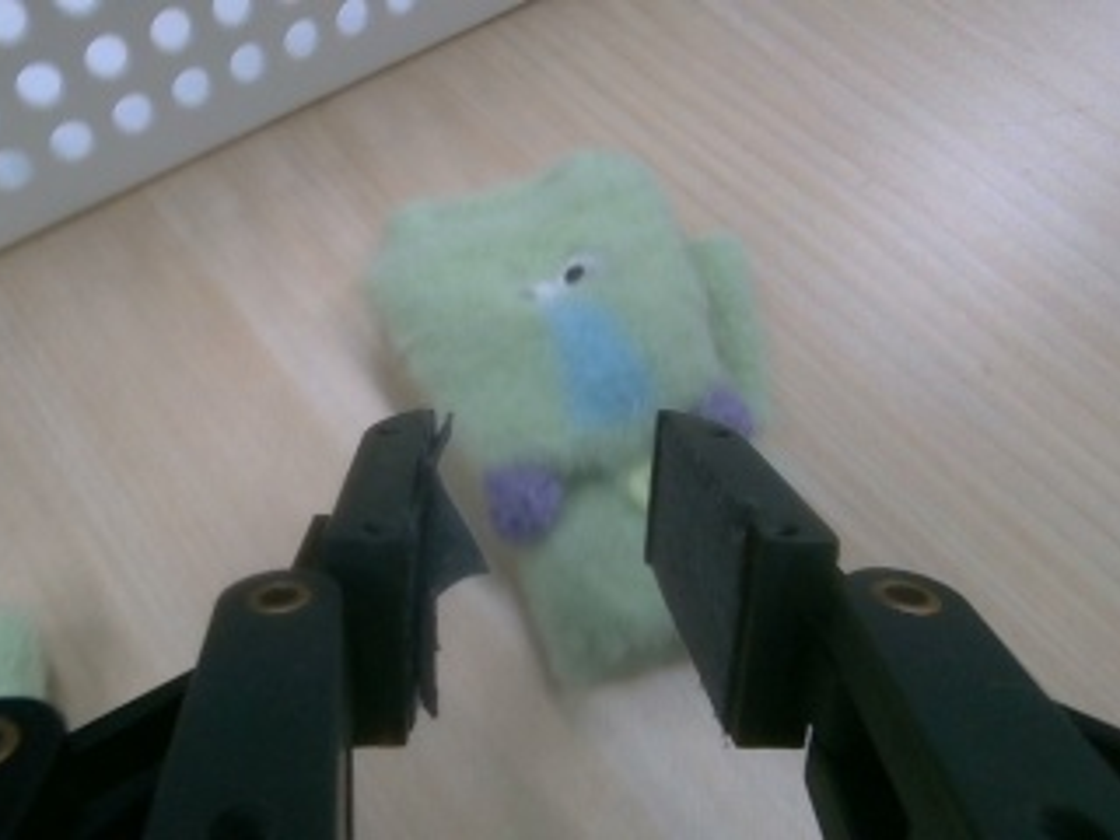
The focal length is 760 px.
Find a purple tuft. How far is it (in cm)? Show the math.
Location: (523, 488)
Opposite edges: (488, 504), (561, 504)
Size in pixels = 561 - 488 = 73 px
Physical size ≈ 1.3 cm
Depth = focal length * physical size / size in pixels = 760 * 1.3 / 73 = 13.5 cm
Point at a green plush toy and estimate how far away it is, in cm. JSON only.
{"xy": [565, 316], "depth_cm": 14.6}
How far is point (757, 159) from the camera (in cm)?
20.7
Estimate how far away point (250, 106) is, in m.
0.20
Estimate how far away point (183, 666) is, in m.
0.14
